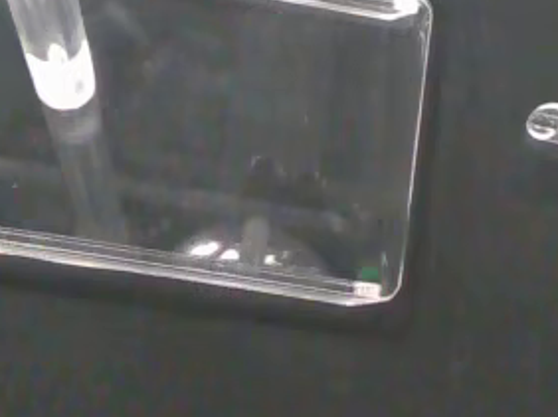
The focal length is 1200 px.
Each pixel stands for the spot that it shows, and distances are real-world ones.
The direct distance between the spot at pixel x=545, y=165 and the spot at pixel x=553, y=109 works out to 1.7 centimeters.
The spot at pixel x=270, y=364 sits 32.5 centimeters from the camera.
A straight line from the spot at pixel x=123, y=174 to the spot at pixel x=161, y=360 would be 5.3 centimeters long.
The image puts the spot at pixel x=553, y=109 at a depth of 35.0 centimeters.
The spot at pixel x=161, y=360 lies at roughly 32.4 centimeters from the camera.
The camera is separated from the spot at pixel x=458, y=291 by 33.4 centimeters.
